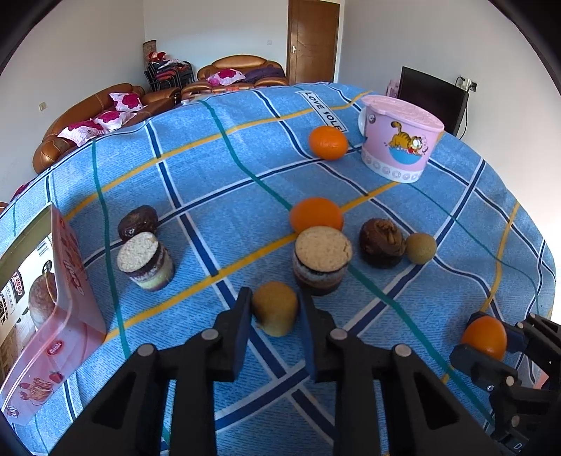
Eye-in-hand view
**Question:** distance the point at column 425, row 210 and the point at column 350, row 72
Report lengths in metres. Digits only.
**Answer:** 3.697

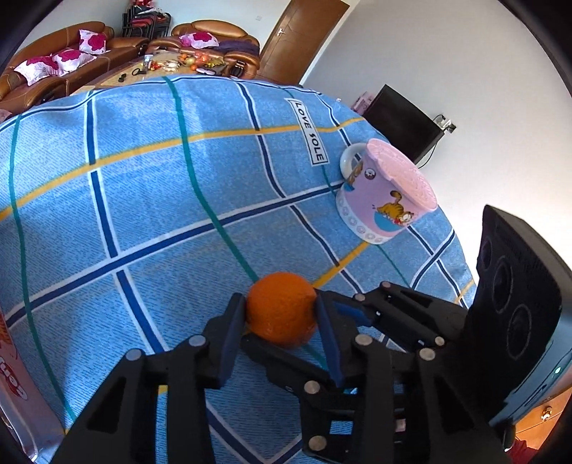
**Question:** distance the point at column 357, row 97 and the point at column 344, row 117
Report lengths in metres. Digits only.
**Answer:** 2.370

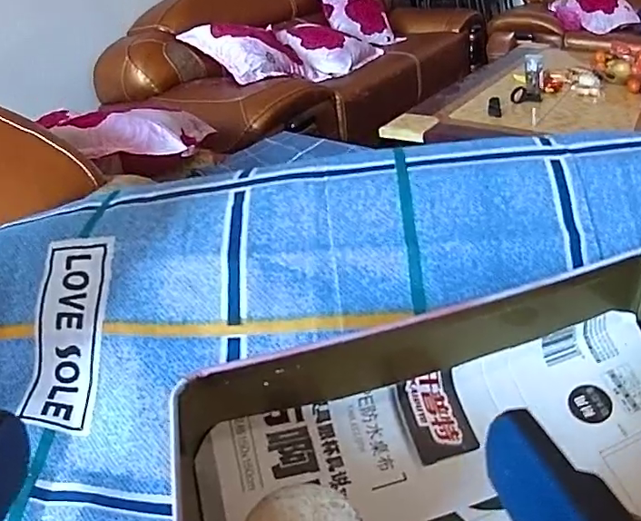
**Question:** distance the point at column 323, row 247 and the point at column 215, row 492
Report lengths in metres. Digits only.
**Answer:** 0.115

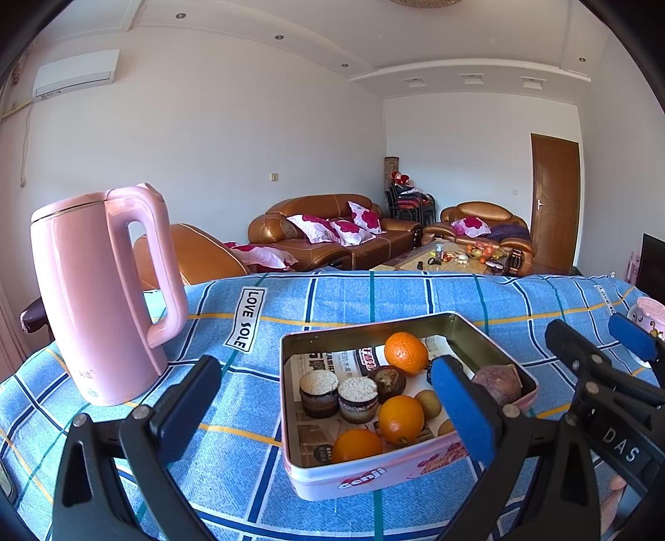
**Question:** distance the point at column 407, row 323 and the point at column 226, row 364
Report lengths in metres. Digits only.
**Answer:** 0.201

